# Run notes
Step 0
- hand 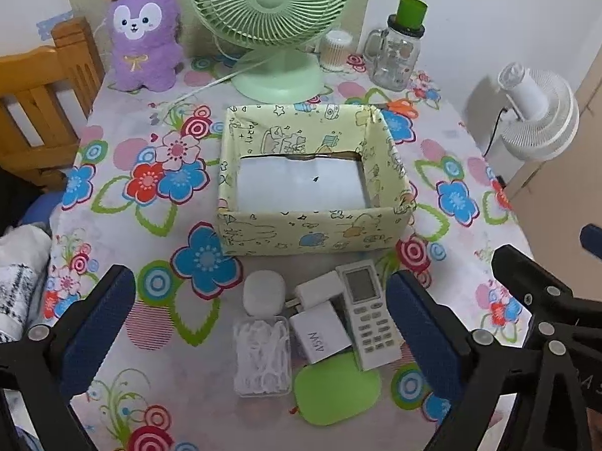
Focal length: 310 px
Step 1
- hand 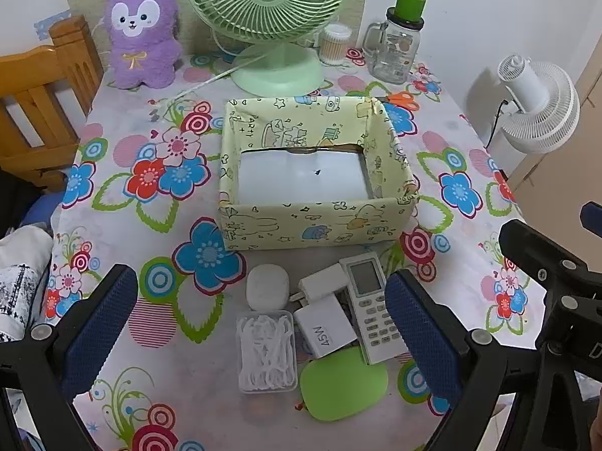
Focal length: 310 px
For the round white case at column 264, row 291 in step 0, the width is 1.8 in.
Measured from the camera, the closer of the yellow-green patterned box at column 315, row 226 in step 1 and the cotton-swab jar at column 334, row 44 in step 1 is the yellow-green patterned box.
